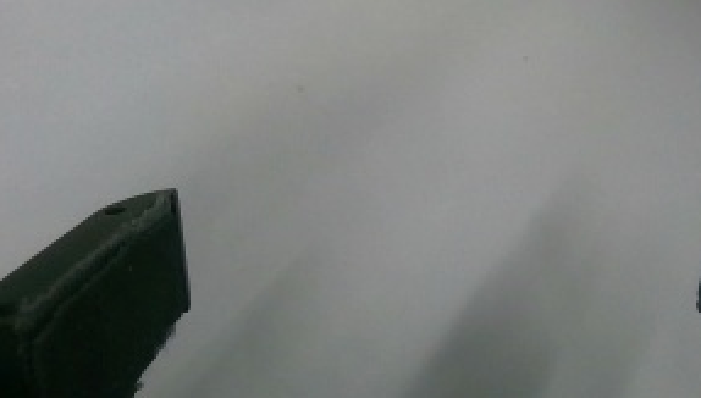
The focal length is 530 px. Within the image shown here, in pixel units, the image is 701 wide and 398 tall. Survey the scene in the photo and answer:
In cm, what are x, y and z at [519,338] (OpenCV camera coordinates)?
(4.1, 3.4, 12.7)

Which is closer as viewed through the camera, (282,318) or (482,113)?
(282,318)

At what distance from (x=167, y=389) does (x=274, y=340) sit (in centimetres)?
2.3

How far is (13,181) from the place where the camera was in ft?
0.427

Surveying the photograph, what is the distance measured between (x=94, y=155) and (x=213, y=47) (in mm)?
45

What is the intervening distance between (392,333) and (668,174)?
100 millimetres

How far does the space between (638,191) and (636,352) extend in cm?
4.8

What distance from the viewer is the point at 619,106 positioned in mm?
164

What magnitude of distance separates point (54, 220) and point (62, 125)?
0.086ft

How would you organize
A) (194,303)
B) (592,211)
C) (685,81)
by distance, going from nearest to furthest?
(194,303), (592,211), (685,81)

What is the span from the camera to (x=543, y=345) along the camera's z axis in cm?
12.6

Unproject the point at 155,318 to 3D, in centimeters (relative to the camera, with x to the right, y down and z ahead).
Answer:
(-2.8, 1.7, 8.1)

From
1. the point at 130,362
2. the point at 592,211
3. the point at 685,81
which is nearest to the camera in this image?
the point at 130,362

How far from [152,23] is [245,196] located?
0.063m

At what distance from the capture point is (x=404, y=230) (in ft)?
0.445

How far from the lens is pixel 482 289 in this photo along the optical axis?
0.131 metres

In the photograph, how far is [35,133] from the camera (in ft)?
0.447

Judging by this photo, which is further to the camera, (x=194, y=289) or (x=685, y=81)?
(x=685, y=81)

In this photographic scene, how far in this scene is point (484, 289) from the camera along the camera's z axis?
0.131 metres

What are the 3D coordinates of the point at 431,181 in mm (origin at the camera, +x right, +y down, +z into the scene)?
(22, -5, 143)

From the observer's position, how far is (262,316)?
123 millimetres

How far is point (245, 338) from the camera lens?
12.0 centimetres

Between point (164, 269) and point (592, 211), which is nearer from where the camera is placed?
point (164, 269)
